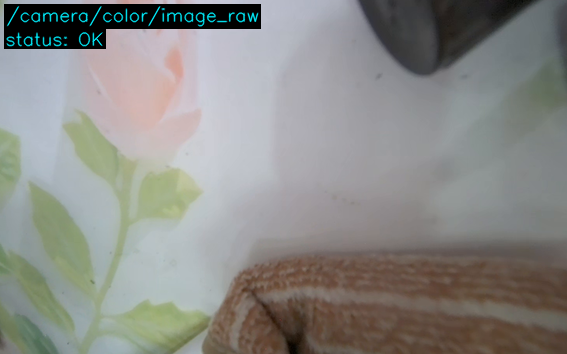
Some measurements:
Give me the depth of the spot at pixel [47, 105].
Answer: 9.0 centimeters
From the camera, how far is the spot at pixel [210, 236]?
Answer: 9.0 centimeters
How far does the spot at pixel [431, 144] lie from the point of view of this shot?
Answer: 6.7 centimeters
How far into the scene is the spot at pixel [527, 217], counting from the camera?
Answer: 6.6 centimeters
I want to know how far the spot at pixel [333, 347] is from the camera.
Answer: 7.4 centimeters
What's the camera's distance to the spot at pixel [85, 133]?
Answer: 9.0 centimeters
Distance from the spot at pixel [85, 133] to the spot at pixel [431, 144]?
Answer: 10.8 centimeters
